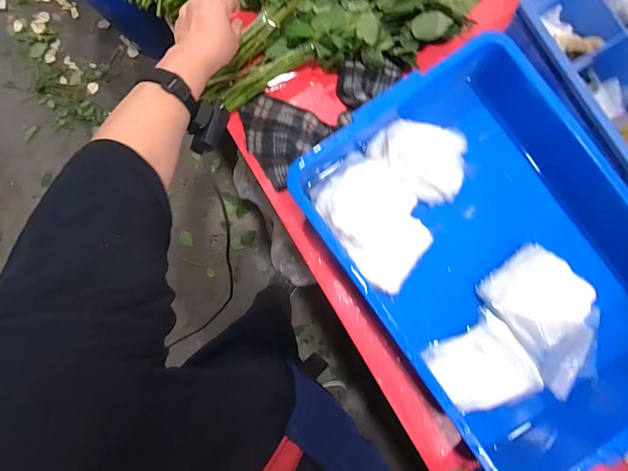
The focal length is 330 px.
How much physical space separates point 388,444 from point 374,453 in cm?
124.3

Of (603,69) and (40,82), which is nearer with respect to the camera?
(603,69)

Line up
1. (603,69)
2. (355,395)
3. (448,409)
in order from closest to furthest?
(448,409), (603,69), (355,395)

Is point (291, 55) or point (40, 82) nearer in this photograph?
point (291, 55)

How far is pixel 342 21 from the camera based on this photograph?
554 millimetres

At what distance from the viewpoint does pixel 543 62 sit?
0.476 m

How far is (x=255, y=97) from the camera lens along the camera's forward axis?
582 mm

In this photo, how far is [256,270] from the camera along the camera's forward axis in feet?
4.547

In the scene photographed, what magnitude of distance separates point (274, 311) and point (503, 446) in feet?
1.845

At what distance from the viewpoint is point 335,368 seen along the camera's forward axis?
1.390 metres

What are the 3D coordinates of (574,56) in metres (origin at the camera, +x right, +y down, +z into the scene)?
(0.416, -0.287, 0.522)

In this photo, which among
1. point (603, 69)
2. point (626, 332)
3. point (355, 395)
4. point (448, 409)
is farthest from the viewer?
point (355, 395)

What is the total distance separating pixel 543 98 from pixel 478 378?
17.98 inches

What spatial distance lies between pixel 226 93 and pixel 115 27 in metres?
1.280

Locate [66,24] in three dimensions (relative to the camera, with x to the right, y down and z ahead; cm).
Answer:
(-110.8, -94.3, 144.1)

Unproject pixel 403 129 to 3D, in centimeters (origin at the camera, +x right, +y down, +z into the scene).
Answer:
(14.9, -17.6, 54.1)

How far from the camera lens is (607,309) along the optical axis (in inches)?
23.68

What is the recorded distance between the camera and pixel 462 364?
1.795ft

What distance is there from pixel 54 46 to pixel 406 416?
1956 mm

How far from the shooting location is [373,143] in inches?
21.94

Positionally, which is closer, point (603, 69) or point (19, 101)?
point (603, 69)

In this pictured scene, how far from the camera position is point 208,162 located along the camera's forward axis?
1.391 metres

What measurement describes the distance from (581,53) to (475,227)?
32.4 cm
